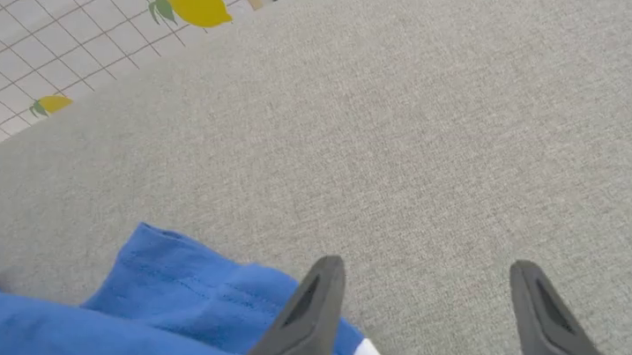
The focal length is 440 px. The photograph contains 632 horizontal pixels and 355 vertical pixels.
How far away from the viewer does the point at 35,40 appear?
0.86 m

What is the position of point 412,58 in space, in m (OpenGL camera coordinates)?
(0.055, 0.068, -0.251)

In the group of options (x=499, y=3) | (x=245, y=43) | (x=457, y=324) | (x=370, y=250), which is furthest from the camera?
(x=245, y=43)

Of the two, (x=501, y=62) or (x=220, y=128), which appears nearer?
(x=501, y=62)

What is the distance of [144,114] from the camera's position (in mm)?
337

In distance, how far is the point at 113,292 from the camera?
0.22 meters

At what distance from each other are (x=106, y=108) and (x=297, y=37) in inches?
6.31

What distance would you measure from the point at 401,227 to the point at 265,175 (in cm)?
8.5

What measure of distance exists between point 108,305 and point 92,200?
3.66 inches

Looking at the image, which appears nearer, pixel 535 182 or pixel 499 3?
pixel 535 182

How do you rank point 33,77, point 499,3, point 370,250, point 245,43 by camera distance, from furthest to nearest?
point 33,77
point 245,43
point 499,3
point 370,250

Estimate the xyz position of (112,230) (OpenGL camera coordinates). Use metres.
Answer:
(-0.108, -0.030, -0.260)

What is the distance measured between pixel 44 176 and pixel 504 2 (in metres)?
0.32

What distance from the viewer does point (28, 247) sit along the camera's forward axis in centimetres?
28.6

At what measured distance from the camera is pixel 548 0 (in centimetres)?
24.0

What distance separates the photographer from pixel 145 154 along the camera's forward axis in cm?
29.7

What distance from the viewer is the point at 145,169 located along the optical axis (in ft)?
0.94

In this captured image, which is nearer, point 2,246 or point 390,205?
point 390,205

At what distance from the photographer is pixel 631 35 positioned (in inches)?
7.89

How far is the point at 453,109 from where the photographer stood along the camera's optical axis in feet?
0.69

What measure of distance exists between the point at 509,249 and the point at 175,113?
24.0cm

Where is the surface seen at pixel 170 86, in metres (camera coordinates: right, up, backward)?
(-0.101, 0.063, -0.349)

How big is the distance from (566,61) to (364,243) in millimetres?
137
